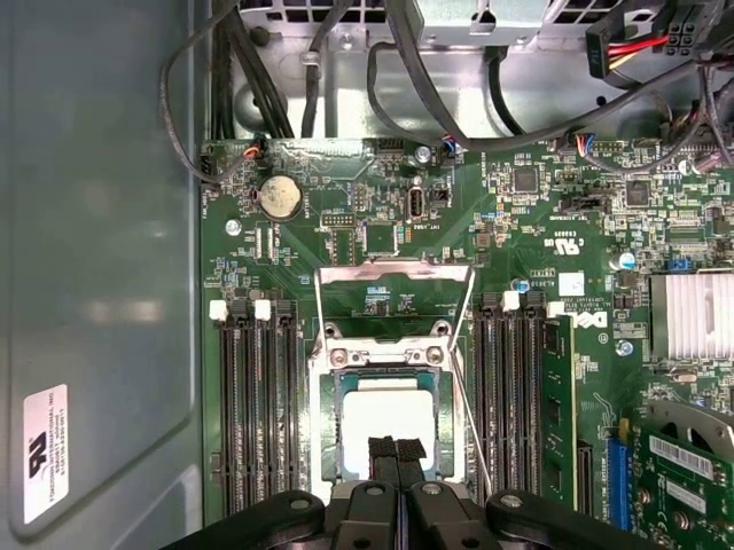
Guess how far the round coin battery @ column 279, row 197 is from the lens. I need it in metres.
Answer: 0.219 metres
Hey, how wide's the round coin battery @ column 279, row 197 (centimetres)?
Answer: 2.3 centimetres
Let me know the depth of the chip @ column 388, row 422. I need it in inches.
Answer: 8.5 inches
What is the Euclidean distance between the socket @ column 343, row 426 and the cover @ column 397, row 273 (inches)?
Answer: 3.1 inches
